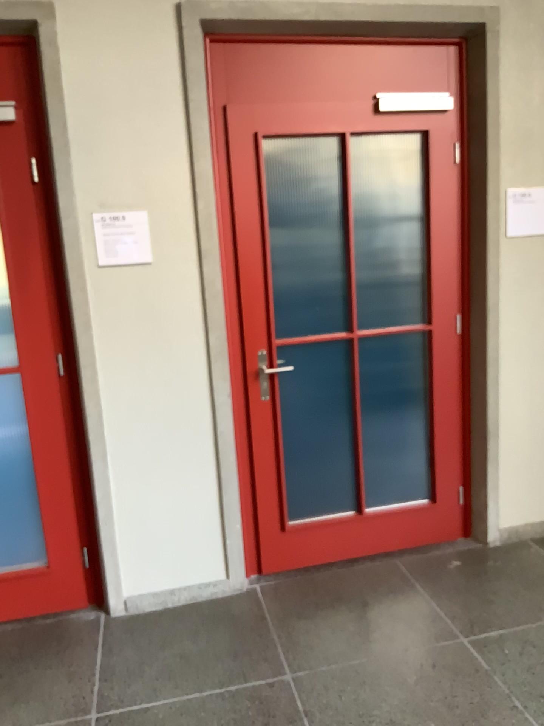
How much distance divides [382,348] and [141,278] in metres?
1.25

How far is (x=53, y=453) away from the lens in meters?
2.60

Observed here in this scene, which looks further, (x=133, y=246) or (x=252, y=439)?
(x=252, y=439)

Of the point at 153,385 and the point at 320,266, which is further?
the point at 320,266

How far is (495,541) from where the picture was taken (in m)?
3.06

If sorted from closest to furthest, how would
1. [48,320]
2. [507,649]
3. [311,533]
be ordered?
[507,649] < [48,320] < [311,533]

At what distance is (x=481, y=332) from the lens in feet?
9.66

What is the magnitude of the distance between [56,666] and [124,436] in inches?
35.7

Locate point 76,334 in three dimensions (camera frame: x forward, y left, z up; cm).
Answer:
(248, 80, 11)

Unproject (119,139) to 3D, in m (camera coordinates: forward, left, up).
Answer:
(2.39, 0.60, 0.87)

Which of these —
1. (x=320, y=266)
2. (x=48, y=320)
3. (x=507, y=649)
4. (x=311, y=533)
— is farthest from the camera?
(x=311, y=533)

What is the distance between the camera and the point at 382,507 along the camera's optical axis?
3027 millimetres

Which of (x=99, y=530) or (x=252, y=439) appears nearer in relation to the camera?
(x=99, y=530)

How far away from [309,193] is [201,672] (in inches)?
77.5

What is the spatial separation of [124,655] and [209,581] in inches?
20.1

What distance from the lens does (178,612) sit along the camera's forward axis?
8.66 ft

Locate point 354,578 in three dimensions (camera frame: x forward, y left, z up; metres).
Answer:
(2.82, -0.37, -1.00)

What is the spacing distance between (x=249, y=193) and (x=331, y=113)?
497 mm

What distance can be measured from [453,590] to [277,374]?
47.7 inches

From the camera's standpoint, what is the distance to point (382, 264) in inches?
119

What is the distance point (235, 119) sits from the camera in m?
2.55

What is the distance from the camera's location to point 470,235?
2.87 m

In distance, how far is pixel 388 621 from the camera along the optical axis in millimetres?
2482
